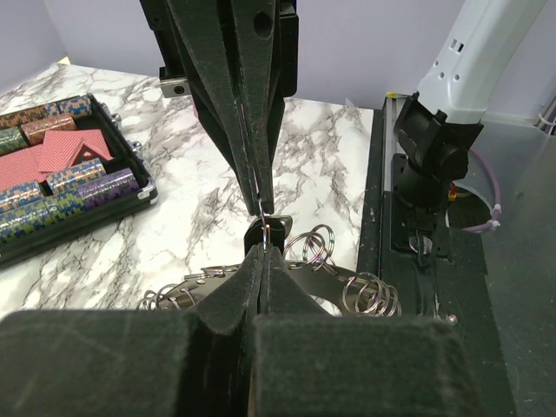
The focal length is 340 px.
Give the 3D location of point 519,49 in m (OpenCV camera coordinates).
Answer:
(0.404, -0.275, 0.570)

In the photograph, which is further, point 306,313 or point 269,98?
point 269,98

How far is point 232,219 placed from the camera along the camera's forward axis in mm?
450

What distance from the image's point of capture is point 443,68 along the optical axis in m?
0.347

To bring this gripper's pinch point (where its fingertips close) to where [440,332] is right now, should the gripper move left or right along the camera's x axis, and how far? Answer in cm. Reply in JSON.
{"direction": "right", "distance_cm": 2.2}

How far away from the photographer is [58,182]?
42.1cm

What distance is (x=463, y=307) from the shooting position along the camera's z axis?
369 mm

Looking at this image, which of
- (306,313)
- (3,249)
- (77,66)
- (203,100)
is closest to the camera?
(306,313)

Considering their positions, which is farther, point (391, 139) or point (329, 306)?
point (391, 139)

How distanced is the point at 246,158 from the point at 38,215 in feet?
1.149

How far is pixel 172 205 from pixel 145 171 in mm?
56

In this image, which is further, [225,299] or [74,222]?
[74,222]

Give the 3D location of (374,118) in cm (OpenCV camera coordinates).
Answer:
(17.8, -17.7, 64.0)

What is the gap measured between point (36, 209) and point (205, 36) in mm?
359

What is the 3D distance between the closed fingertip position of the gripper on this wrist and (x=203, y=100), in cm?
8.6

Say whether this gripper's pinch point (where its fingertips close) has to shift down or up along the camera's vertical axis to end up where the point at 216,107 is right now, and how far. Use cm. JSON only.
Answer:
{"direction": "up", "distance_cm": 6.4}

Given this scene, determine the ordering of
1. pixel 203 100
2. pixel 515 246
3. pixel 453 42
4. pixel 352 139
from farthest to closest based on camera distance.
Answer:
1. pixel 352 139
2. pixel 515 246
3. pixel 453 42
4. pixel 203 100

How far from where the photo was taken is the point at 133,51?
0.747 metres

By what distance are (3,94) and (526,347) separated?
927 millimetres

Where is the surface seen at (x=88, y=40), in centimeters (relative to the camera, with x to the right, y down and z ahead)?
(-43.0, -38.5, 75.3)

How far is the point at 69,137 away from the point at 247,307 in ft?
1.769

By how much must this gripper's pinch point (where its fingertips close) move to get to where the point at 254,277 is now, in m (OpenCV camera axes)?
(-0.002, 0.001, -0.043)

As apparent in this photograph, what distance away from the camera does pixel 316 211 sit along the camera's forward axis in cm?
46.6

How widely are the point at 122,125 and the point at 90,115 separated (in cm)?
5.1

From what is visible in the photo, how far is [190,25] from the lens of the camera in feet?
0.438

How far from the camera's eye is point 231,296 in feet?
0.294

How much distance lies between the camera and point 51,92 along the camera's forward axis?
666mm
